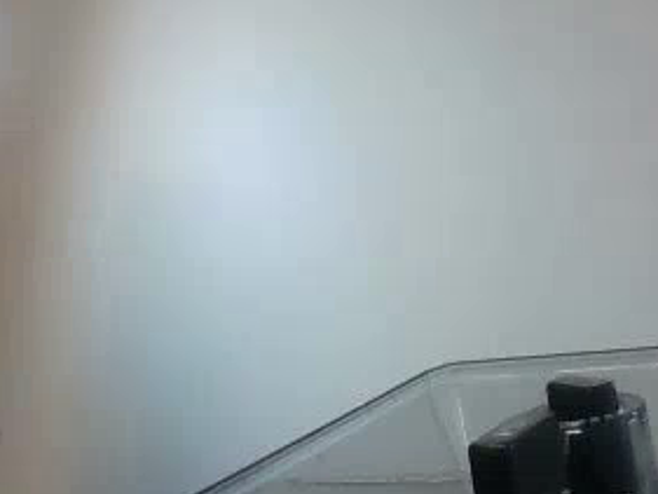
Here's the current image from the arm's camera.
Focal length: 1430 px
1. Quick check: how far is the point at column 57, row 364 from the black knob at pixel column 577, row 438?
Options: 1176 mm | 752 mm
1176 mm
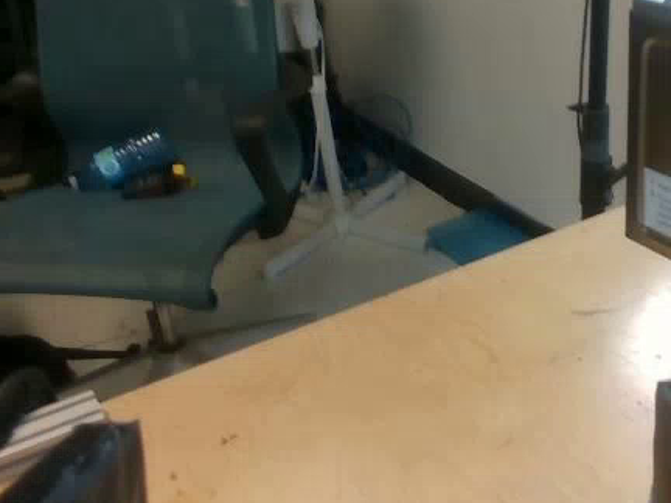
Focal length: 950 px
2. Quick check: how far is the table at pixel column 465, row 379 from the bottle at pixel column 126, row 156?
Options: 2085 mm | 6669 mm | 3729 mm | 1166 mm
1166 mm
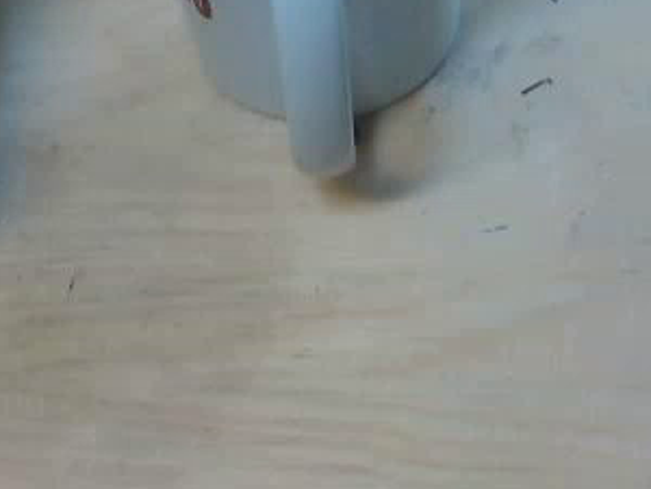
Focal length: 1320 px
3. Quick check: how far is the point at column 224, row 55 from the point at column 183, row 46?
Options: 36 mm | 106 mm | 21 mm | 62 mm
36 mm
